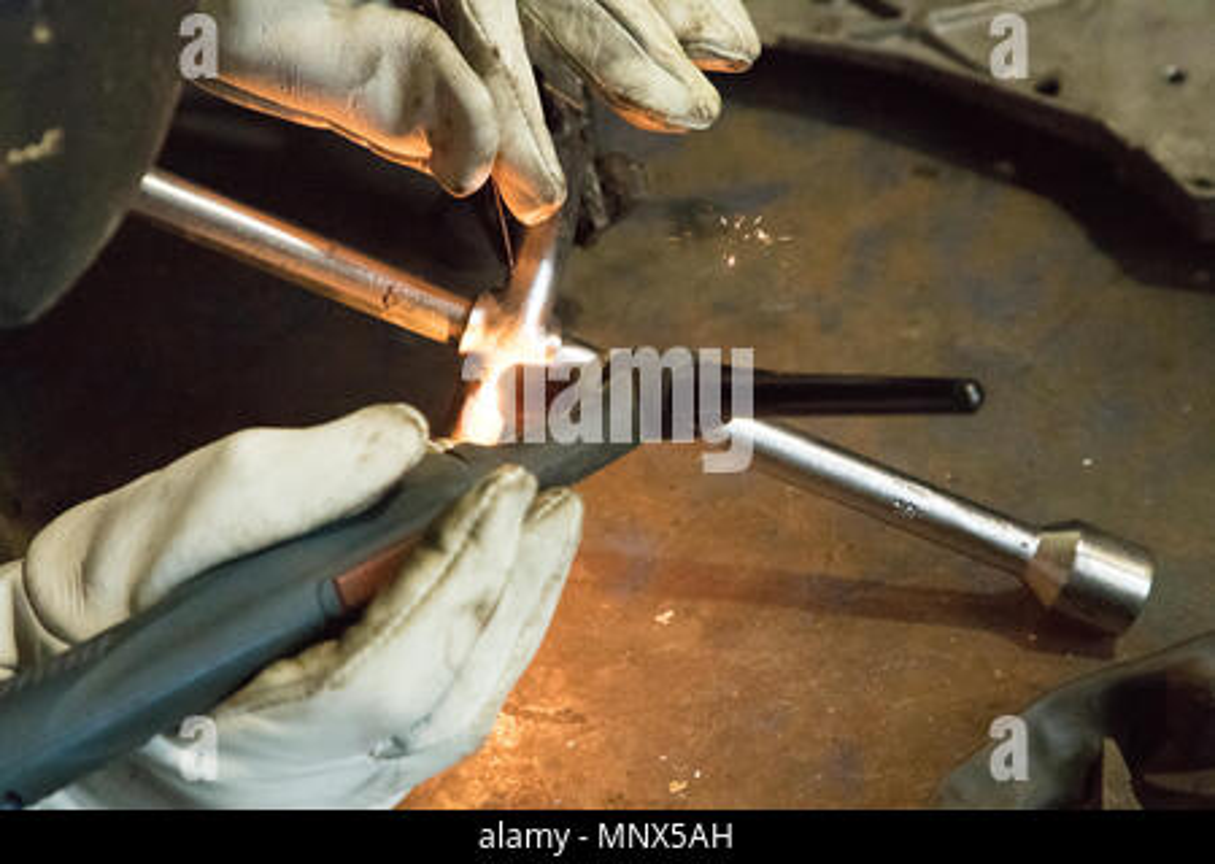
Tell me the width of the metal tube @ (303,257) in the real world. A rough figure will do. 18 millimeters.
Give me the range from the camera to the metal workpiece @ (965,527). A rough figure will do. 567 millimeters.
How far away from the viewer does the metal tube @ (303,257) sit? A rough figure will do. 606 millimeters.
